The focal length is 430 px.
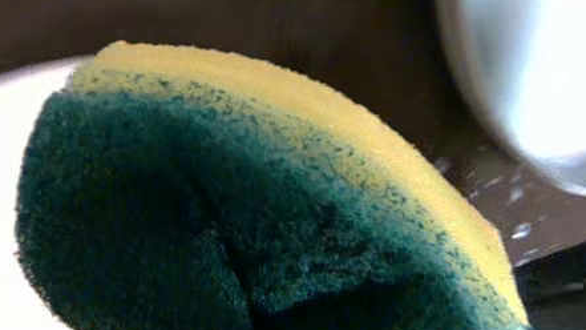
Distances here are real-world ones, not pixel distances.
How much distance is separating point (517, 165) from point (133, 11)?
15.7 cm

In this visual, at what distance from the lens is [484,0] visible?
15.8 cm

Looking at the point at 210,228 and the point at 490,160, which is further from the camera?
the point at 490,160

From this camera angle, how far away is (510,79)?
0.175 meters

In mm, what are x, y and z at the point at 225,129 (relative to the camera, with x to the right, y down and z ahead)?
(-10, -5, 64)

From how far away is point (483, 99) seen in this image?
15.5 centimetres

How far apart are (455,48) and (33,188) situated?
0.139 meters

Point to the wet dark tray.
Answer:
(477, 204)

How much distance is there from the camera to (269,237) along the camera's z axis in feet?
0.225

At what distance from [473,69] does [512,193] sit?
2.38 inches

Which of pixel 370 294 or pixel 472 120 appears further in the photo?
pixel 472 120

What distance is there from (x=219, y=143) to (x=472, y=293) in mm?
47

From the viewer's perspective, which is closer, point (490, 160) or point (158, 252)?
point (158, 252)

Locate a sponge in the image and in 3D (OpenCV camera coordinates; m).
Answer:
(257, 237), at (-0.006, 0.012, 0.069)

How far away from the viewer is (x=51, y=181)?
0.217 ft

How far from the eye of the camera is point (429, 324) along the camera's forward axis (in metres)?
0.073

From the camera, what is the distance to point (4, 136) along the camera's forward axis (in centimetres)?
10.7

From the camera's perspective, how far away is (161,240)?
0.069 meters

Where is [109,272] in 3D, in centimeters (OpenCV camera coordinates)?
(-3.2, 1.8, 7.1)
